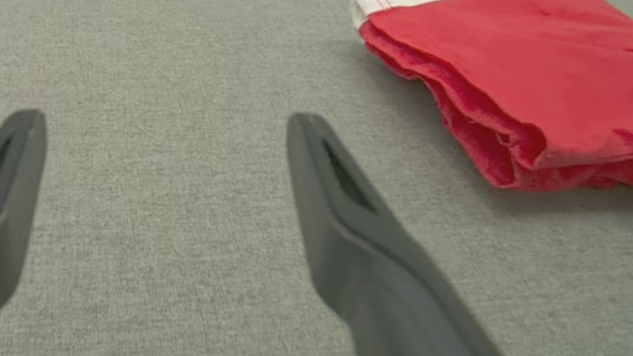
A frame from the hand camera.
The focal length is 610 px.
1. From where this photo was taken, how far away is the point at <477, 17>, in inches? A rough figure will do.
about 14 inches
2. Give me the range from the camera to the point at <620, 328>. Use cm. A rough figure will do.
about 27 centimeters
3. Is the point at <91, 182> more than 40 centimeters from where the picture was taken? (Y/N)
N
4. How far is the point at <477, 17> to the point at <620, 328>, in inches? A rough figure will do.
about 7 inches
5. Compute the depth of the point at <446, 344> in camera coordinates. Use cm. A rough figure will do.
about 7 centimeters
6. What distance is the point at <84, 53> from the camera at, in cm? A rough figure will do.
about 33 centimeters
